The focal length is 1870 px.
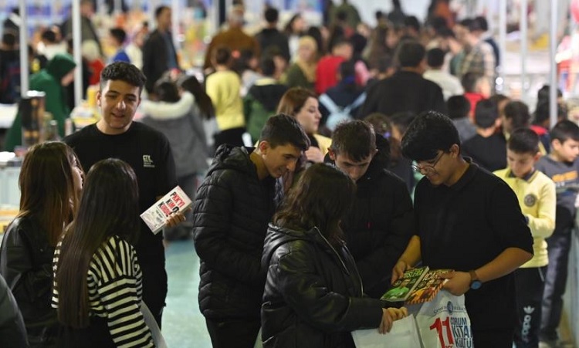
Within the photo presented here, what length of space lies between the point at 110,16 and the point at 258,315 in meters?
32.4

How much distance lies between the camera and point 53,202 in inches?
275

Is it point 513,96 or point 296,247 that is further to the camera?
point 513,96

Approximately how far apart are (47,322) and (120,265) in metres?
0.59

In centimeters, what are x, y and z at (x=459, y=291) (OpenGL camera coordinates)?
(66, -46, -724)

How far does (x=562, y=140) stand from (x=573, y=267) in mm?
843

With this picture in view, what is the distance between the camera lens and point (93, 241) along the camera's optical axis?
6.45 metres

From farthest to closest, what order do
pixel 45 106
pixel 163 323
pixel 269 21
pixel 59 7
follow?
pixel 59 7 → pixel 269 21 → pixel 45 106 → pixel 163 323

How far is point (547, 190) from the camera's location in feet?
34.1

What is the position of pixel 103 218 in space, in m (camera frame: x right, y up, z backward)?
(-0.64, -0.16, -6.47)

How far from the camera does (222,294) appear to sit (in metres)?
7.78

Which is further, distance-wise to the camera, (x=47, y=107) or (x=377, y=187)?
(x=47, y=107)

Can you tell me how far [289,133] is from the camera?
761 cm

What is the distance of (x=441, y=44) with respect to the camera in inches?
1059

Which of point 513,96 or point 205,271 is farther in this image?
point 513,96

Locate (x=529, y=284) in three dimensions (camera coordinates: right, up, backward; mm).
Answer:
(1361, -625, -10570)

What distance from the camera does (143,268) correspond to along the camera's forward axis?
839 cm

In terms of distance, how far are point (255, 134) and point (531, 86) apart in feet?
13.9

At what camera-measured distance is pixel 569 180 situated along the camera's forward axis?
11.4 metres

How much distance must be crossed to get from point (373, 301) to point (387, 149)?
1708 mm

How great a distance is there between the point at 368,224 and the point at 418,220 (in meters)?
0.28

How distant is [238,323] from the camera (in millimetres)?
7842

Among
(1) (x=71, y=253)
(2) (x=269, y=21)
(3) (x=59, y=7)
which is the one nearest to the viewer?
(1) (x=71, y=253)
